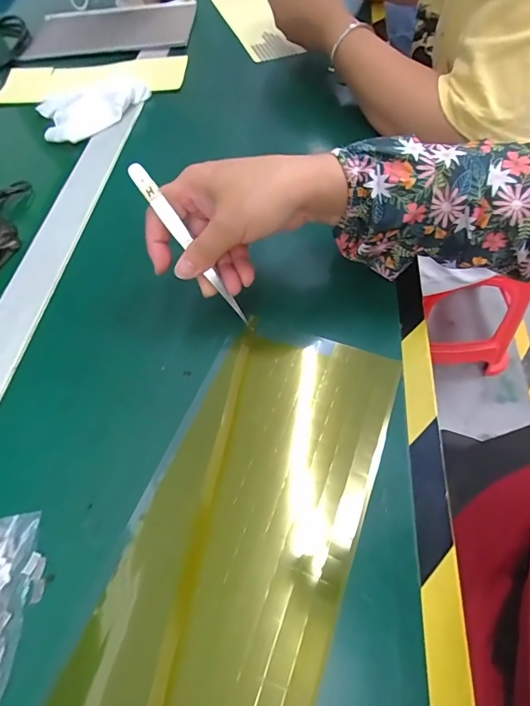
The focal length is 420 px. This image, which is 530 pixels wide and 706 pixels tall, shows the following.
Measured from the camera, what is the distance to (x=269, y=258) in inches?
14.13

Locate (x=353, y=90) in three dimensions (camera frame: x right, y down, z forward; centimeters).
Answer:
(10.1, -29.6, 43.2)

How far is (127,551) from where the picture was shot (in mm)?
287

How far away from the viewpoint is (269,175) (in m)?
0.25

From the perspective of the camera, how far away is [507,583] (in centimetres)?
27.2

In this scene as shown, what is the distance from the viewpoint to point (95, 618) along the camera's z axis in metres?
0.27

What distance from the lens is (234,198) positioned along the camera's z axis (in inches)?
10.17

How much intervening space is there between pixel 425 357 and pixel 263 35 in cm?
54.7

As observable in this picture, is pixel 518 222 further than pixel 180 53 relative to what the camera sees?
No

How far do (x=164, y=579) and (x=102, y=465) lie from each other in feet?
0.27

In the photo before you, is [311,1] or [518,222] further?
[311,1]

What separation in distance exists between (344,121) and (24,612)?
20.79 inches

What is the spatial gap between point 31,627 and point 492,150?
0.39m

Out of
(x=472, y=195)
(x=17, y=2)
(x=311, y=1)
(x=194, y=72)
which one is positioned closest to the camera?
(x=472, y=195)

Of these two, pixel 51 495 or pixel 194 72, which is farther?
pixel 194 72

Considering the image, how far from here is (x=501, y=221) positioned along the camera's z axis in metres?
0.25

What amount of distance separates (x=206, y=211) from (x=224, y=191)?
0.03m

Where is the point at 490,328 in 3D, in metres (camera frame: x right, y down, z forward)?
(0.648, -0.074, 1.149)

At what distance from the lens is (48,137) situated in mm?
480

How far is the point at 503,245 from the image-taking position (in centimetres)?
26.9

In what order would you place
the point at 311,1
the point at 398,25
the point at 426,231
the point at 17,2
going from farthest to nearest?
the point at 398,25, the point at 17,2, the point at 311,1, the point at 426,231

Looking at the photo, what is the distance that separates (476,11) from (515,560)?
0.44 m

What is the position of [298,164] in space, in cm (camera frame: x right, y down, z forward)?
(2.2, -12.1, 25.5)
